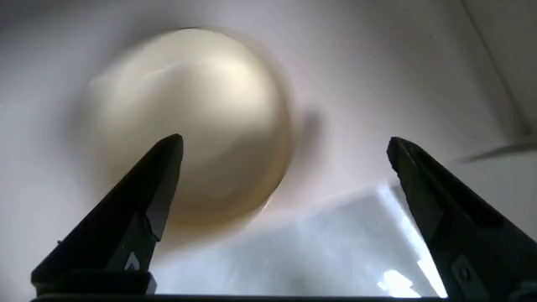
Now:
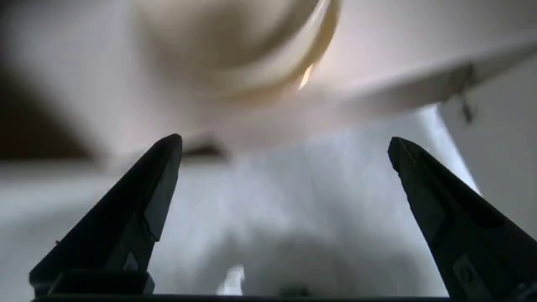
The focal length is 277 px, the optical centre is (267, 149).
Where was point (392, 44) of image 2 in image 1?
[351, 152]
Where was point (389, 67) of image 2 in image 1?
[351, 176]
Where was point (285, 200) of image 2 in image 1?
[242, 275]
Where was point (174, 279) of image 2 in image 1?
out of view
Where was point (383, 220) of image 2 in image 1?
[347, 286]
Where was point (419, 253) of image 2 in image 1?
out of view
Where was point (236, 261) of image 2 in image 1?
out of view
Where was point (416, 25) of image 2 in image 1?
[373, 132]
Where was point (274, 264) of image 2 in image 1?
out of view
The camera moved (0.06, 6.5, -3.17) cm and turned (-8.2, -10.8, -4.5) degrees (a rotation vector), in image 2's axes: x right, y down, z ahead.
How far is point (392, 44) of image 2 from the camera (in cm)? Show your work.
In image 1: (351, 152)
Lens distortion: small
With the camera's turn undone = (351, 152) rotated by (8.2, 10.8, 4.5) degrees = (414, 120)
Shift in y = 120 - 44 = 76 px
Pixels from centre = 120 - 149 = -29 px
Depth = (focal length * move down - pixels from centre * move ahead) / shift = (277 * 6.5 - (-29) * (-3.17)) / 76 = (1800.5 - 91.93) / 76 = 1708.57 / 76 = 22.5 cm
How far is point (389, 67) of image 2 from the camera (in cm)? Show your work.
In image 1: (351, 176)
Lens distortion: small
With the camera's turn undone = (351, 176) rotated by (8.2, 10.8, 4.5) degrees = (411, 146)
Shift in y = 146 - 67 = 79 px
Pixels from centre = 146 - 149 = -3 px
Depth = (focal length * move down - pixels from centre * move ahead) / shift = (277 * 6.5 - (-3) * (-3.17)) / 79 = (1800.5 - 9.51) / 79 = 1790.99 / 79 = 22.7 cm
